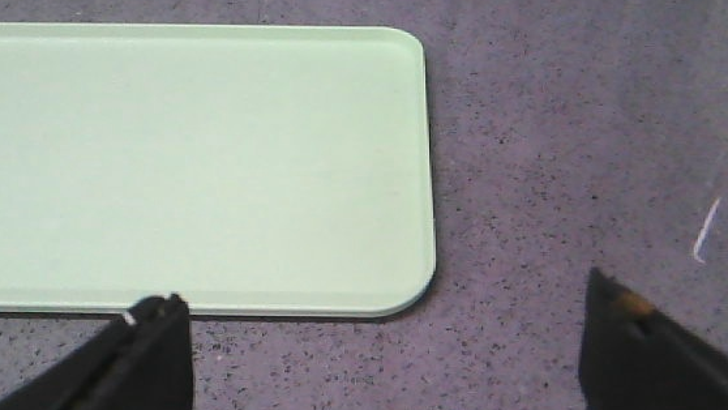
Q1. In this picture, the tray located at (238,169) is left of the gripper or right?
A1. Left.

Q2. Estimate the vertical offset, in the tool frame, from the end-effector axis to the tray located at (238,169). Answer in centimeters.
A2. Shift 7.5 cm down.

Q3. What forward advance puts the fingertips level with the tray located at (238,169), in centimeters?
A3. 27.7 cm more.

